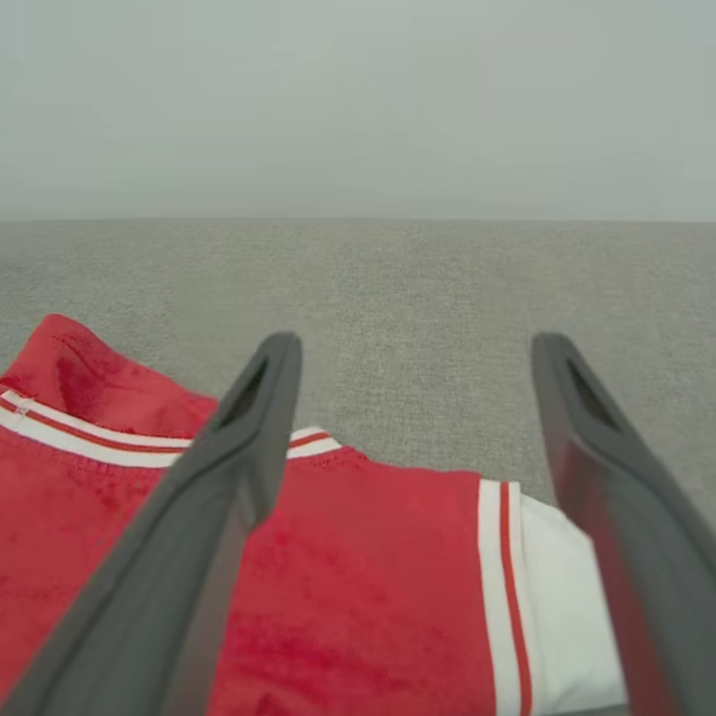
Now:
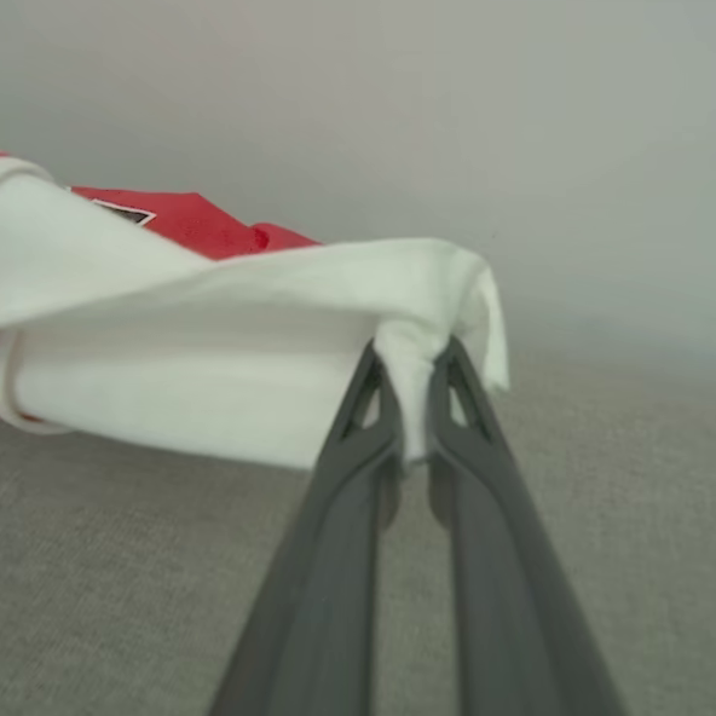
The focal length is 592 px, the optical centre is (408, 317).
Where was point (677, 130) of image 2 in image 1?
[639, 76]
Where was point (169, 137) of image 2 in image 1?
[313, 156]
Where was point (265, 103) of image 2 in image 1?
[377, 118]
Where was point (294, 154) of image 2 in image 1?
[398, 149]
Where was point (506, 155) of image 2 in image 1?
[535, 117]
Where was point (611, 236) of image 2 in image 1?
[615, 158]
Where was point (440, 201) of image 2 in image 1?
[498, 160]
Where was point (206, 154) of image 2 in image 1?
[338, 163]
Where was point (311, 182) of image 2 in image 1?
[410, 166]
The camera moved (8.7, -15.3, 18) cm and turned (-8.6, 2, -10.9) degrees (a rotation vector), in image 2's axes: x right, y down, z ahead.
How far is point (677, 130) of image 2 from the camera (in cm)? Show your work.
Same point in image 1: (639, 76)
Lens distortion: small
With the camera's turn undone = (639, 76) rotated by (8.6, -2, 10.9) degrees = (683, 21)
Parallax in y = 21 - 130 = -109 px
Pixels from centre = 21 - 317 = -296 px
Depth = (focal length * move down - pixels from centre * move ahead) / parallax = (592 * (-15.3) - (-296) * 18) / (-109) = (-9057.6 - (-5328)) / (-109) = -3729.6 / (-109) = 34.2 cm
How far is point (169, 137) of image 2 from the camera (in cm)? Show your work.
Same point in image 1: (313, 156)
Lens distortion: small
With the camera's turn undone = (313, 156) rotated by (8.6, -2, 10.9) degrees = (329, 37)
Parallax in x = 329 - 169 = 160 px
Pixels from centre = 329 - 408 = -79 px
Depth = (focal length * move right - pixels from centre * move ahead) / parallax = (592 * 8.7 - (-79) * 18) / 160 = (5150.4 - (-1422)) / 160 = 6572.4 / 160 = 41.1 cm
